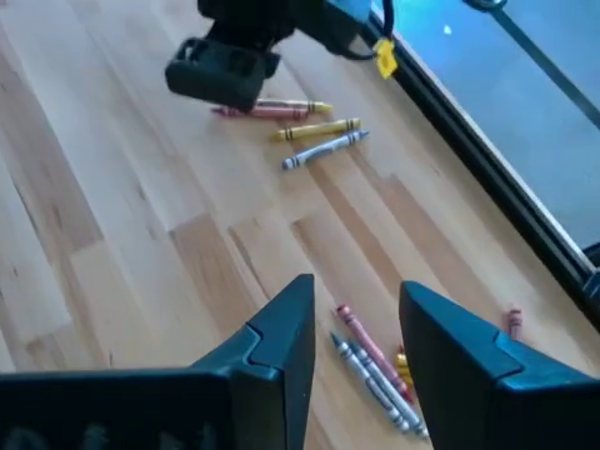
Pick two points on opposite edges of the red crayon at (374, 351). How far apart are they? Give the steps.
True size ≈ 8.9 cm
Endpoints: (340, 306), (412, 401)
Size in pixels = √((412 − 340)² + (401 − 306)²) = 119 px
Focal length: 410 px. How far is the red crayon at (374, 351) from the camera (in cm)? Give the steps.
Distance = focal length × true size / size in pixels = 410 × 8.9 / 119 = 30.7 cm
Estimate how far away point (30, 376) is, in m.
0.04
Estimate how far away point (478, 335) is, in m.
0.07
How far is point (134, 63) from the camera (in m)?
0.40
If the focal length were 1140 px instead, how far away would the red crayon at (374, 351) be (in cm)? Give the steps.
Distance = focal length × true size / size in pixels = 1140 × 8.9 / 119 = 85.3 cm
